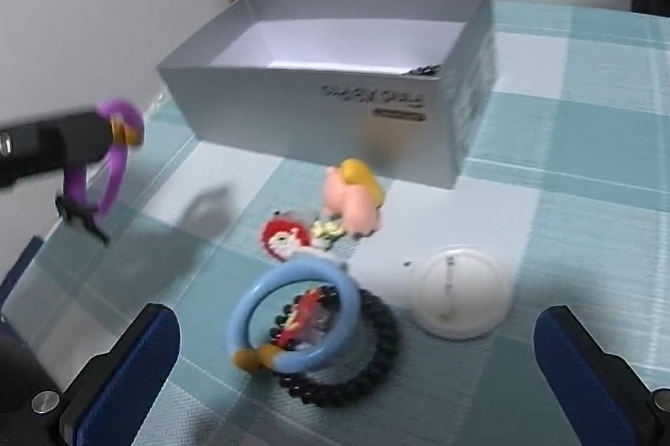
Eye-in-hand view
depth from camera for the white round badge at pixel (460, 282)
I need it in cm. Around 16.3 centimetres.
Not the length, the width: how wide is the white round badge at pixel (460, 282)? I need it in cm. roughly 4.1 centimetres
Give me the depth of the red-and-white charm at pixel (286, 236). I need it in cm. 18.5 centimetres or so.
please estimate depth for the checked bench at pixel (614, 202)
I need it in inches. Estimated at 6.7 inches.
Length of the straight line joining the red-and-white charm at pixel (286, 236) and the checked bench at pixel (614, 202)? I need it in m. Approximately 0.148 metres.
